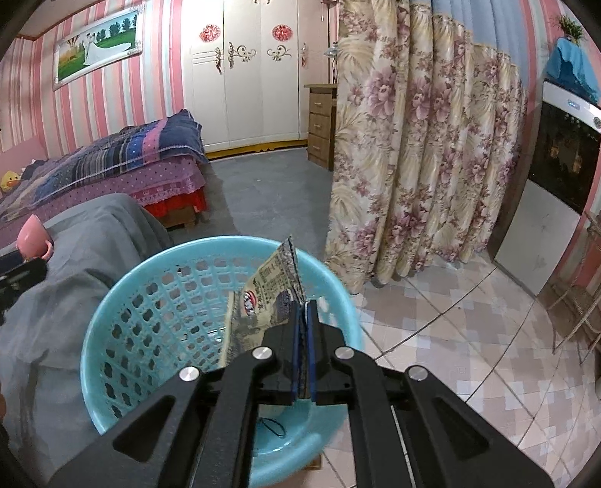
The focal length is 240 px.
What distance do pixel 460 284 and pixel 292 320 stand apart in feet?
3.451

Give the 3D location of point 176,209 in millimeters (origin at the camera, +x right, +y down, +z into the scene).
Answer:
(-632, -178, 1079)

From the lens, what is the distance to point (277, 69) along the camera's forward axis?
199.9 centimetres

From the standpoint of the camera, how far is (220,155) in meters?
2.299

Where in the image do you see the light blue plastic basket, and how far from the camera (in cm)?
(154, 311), 23.4 cm

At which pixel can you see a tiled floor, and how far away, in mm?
[473, 338], 652 mm

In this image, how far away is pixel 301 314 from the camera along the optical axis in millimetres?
114

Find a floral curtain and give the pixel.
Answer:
(423,154)

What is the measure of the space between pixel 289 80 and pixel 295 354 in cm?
272.4

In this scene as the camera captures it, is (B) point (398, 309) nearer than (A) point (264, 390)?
No

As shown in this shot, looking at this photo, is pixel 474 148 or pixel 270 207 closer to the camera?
pixel 474 148

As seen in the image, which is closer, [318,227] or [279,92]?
[318,227]

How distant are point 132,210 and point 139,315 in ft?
0.940

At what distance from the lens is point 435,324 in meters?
0.721

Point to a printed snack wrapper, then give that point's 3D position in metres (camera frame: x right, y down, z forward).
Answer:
(262,300), at (-0.027, 0.041, 0.166)

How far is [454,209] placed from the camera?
0.776 meters

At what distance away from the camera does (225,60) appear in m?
1.735

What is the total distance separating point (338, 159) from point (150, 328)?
54.8 centimetres

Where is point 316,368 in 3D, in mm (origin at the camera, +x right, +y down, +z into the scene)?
(6, 43, 74)

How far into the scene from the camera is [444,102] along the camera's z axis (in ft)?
1.534

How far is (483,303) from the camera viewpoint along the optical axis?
77.3 centimetres
